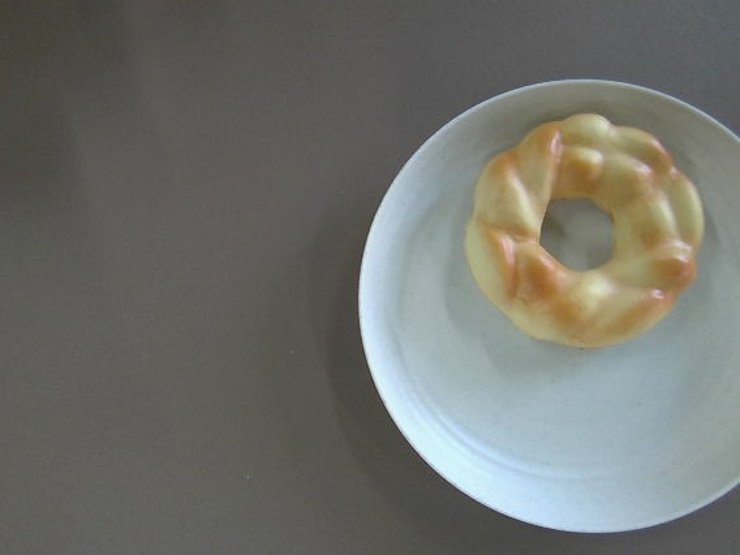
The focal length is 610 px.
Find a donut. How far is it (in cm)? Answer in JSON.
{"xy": [576, 156], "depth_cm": 27.0}
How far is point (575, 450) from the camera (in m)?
0.279
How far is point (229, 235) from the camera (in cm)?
30.1
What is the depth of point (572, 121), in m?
0.274
